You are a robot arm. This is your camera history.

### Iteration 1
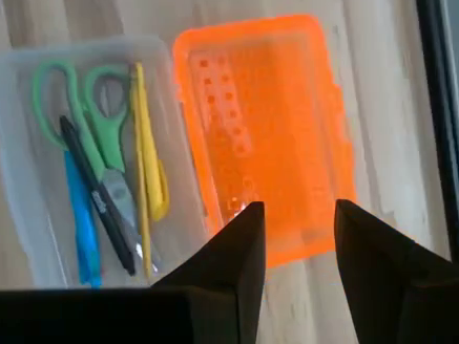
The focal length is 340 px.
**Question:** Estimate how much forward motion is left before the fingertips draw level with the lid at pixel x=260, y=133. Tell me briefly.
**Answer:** The lid at pixel x=260, y=133: 0.218 m.

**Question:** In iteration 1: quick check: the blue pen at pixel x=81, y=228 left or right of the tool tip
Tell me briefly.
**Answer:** Left, judging by the image.


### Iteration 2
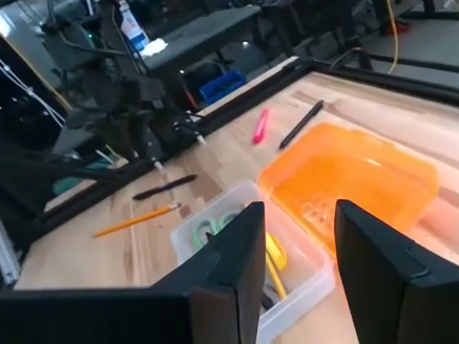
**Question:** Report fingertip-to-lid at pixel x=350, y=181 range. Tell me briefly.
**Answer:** It measures 0.328 m.


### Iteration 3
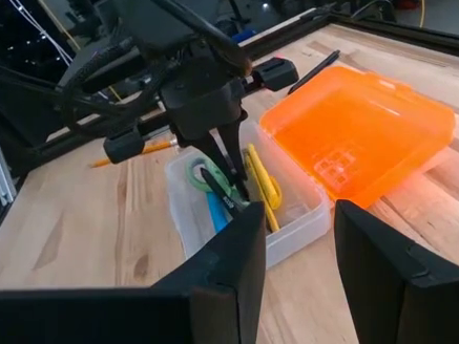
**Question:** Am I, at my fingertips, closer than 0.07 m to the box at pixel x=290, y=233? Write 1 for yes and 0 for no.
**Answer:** 0

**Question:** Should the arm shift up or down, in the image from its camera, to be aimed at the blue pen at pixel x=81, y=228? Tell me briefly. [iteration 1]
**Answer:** Down, in the image.

